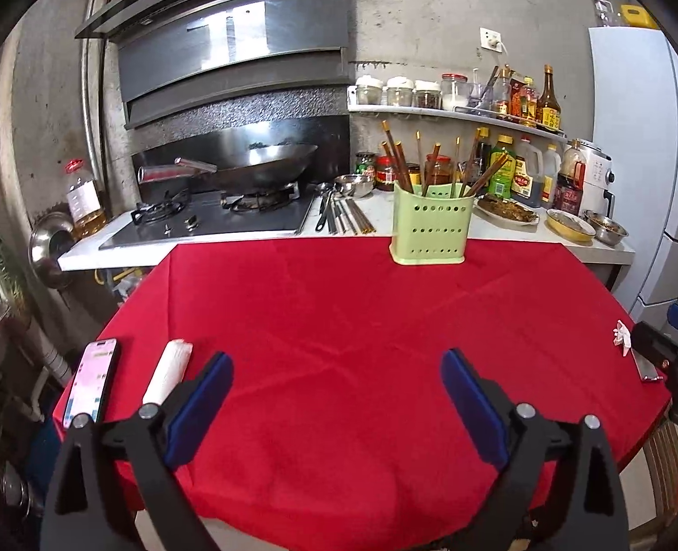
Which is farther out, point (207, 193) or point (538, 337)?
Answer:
Point (207, 193) is further.
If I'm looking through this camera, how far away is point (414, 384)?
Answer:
Estimated at 27.9 centimeters.
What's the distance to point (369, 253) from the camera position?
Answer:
It's 52.1 centimeters away.
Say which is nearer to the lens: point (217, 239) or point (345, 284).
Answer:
point (345, 284)
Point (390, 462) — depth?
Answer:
20.6 centimeters or so.
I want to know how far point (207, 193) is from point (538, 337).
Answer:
I'd say 110.6 centimeters.
